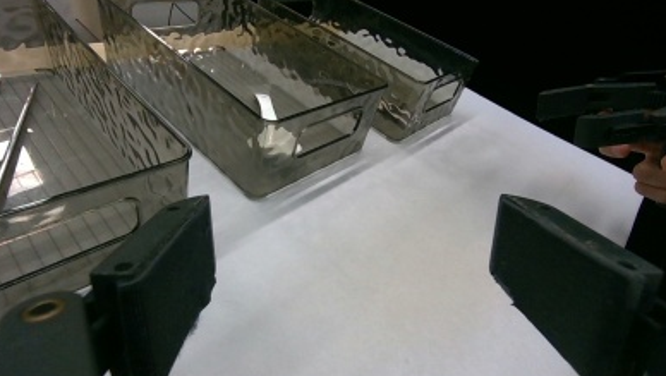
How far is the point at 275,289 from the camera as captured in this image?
0.807 feet

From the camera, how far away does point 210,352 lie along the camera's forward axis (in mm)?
205

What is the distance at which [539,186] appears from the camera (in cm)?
43.9

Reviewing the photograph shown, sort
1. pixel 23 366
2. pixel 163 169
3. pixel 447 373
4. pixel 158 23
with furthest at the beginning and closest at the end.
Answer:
pixel 158 23
pixel 447 373
pixel 163 169
pixel 23 366

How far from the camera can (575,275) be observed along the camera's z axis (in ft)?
0.233

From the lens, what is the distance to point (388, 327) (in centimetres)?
24.7

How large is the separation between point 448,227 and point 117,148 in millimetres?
291

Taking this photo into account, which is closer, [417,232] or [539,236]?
[539,236]

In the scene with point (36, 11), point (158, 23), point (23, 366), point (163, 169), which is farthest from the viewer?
point (158, 23)

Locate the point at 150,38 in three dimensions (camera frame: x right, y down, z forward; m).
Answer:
(-0.155, -0.127, 0.311)

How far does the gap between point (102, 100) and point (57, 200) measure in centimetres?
15.3

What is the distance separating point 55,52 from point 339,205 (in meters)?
0.291

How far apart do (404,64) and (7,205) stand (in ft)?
1.566

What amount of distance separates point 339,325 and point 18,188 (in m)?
0.237

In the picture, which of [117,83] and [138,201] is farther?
[117,83]

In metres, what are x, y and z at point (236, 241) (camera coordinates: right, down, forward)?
(-0.070, 0.038, 0.267)

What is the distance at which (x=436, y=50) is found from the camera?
1.653 feet

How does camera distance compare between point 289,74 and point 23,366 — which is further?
point 289,74

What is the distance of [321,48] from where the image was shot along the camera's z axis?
38.4 cm

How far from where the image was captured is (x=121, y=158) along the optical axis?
29.2cm

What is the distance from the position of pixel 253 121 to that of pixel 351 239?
0.119 m

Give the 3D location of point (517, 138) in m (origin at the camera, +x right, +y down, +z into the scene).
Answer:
(0.256, -0.069, 0.523)

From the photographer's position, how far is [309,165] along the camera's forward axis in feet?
1.083
